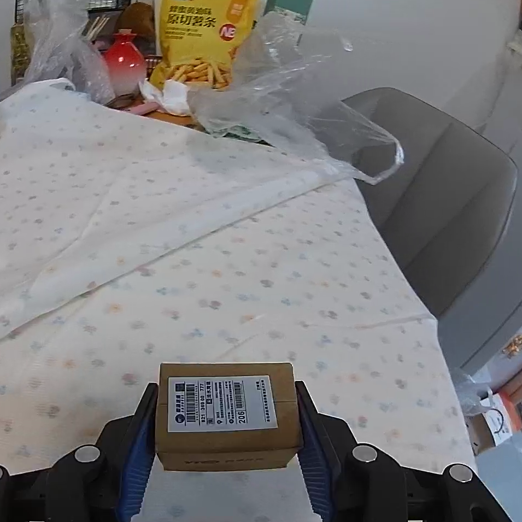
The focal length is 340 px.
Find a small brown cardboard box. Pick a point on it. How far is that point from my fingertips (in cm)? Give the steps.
Where the fingertips would meet: at (223, 394), depth ~ 13.1 cm
Small brown cardboard box: at (210, 451), depth ~ 9.9 cm
Ahead = object depth - fingertip depth = 9.9 - 13.1 = -3.2 cm
Right of the fingertips ~ -0.4 cm
Down from the fingertips ~ 1.1 cm
Straight-line distance = sqrt(ahead**2 + right**2 + down**2) = sqrt((-3.2)**2 + (-0.4)**2 + 1.1**2) = 3.4 cm
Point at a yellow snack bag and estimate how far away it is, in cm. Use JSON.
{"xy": [195, 29], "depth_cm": 47.6}
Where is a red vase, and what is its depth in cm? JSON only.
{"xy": [125, 63], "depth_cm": 48.6}
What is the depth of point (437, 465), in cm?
16.9
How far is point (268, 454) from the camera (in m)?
0.102
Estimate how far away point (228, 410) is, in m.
0.103
